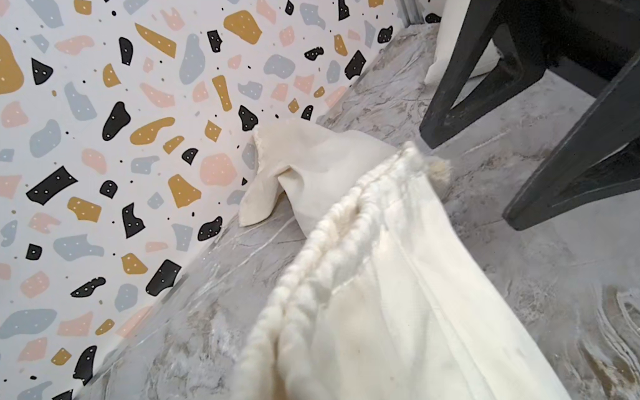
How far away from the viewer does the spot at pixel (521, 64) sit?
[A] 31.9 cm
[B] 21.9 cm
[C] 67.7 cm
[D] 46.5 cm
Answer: B
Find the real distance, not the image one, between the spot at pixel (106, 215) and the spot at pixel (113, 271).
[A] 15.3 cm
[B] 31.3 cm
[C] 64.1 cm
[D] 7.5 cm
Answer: D
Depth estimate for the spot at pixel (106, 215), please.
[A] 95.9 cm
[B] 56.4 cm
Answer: B
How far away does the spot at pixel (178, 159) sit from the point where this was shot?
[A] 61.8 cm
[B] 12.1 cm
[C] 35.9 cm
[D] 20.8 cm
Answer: A
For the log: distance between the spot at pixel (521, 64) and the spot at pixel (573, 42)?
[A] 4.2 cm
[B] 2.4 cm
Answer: B
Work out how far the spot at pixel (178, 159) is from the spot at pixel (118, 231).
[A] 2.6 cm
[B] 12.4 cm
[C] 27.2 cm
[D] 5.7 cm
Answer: B
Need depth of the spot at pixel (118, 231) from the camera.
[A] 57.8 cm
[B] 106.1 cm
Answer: A
